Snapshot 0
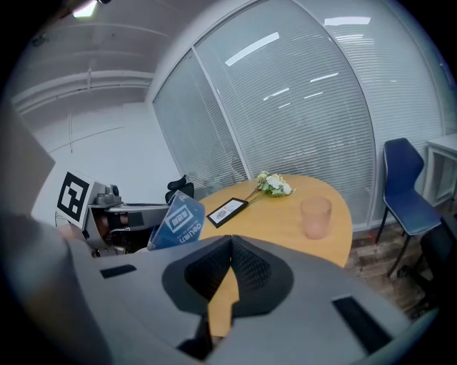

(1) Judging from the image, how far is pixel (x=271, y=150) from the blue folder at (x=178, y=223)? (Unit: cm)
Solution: about 85.4 cm
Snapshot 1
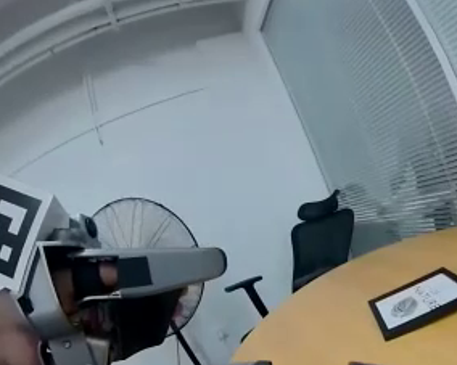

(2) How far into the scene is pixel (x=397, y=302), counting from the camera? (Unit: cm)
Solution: about 37.2 cm
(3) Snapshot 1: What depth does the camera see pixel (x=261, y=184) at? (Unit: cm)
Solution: about 171.4 cm
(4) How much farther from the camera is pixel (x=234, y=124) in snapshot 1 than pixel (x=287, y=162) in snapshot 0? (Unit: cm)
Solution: 104.5 cm
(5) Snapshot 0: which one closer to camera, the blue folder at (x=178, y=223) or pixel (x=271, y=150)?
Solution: the blue folder at (x=178, y=223)
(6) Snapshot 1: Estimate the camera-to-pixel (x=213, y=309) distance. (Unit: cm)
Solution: about 156.6 cm
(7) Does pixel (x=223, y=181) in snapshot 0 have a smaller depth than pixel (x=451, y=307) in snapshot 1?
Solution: nope
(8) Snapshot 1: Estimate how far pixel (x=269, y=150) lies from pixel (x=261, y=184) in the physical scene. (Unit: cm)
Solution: about 25.4 cm
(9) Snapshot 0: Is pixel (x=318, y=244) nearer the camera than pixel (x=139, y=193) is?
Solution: yep
